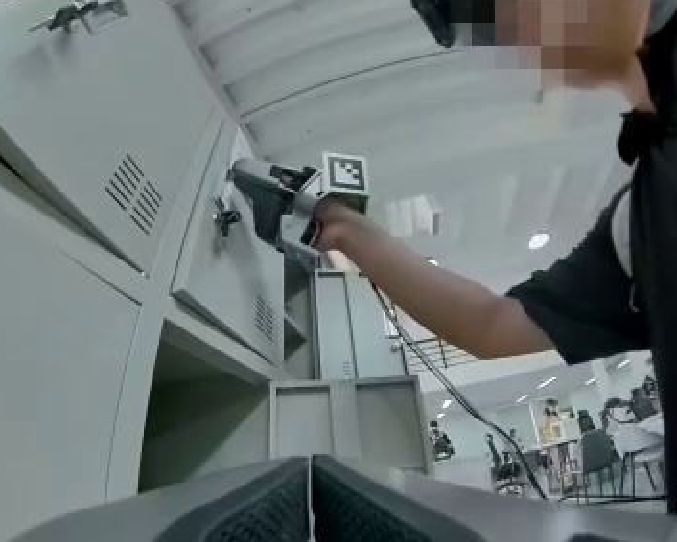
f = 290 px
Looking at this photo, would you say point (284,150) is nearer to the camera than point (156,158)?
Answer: No
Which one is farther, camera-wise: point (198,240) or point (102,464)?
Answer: point (198,240)
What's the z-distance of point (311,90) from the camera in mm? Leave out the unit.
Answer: 1487
